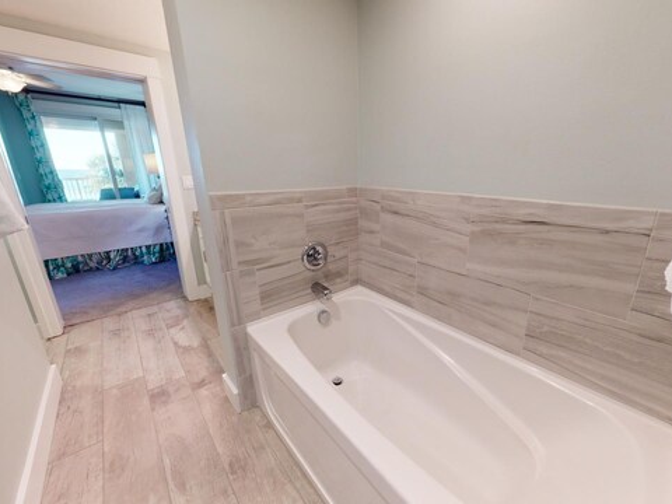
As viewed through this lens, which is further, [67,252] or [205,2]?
[67,252]

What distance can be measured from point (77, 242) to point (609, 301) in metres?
4.54

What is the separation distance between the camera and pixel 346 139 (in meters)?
1.60

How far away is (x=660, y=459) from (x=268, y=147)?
1.77 m

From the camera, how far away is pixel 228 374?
1.63m

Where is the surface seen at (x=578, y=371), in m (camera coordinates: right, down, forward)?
(0.90, 0.44, 0.89)

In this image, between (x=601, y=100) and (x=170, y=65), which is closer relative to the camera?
(x=601, y=100)

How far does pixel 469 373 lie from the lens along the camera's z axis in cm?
118

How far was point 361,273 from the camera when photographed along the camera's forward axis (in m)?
1.85

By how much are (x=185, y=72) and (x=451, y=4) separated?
1067 mm

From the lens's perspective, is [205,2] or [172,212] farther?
[172,212]

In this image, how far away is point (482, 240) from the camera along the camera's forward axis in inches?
43.5

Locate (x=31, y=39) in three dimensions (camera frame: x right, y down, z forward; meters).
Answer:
(-1.87, -1.35, 2.13)

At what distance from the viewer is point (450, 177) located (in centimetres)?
119

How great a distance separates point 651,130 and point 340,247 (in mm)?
1395

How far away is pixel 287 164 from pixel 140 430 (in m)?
1.47

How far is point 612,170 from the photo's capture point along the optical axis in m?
0.72

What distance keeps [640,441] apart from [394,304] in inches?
43.1

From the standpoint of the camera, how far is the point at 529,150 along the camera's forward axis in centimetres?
90

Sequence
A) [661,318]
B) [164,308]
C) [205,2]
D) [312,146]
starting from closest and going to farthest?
[661,318] → [205,2] → [312,146] → [164,308]

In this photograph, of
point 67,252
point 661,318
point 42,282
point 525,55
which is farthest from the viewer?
point 67,252

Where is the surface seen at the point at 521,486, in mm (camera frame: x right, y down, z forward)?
(669, 832, 895)

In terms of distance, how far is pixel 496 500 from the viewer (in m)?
0.90
